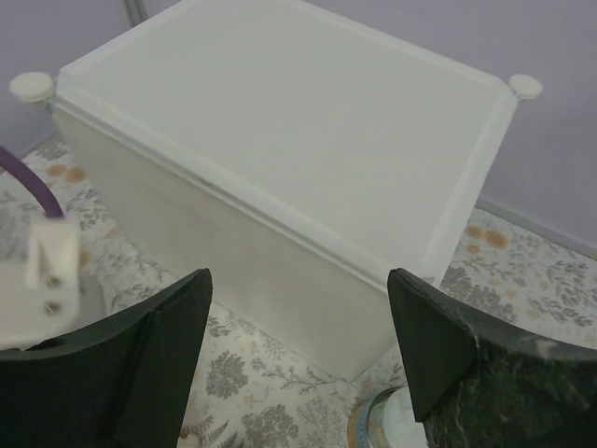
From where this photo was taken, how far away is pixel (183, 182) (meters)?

Its depth is about 0.310 meters.

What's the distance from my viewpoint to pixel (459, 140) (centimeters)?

Roughly 34.5 centimeters from the viewpoint.

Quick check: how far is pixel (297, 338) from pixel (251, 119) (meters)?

They're about 0.278 meters apart.

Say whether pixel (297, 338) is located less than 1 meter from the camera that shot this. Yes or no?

Yes.

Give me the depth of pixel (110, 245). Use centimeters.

Around 59.9 centimeters.

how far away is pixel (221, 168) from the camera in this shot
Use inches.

Its depth is about 11.9 inches.

